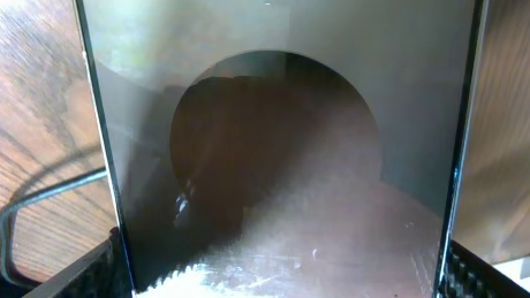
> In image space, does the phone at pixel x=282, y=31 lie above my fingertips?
Yes.
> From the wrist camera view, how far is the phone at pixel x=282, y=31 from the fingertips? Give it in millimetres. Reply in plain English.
Straight-line range from the fingertips to the phone: 57mm.
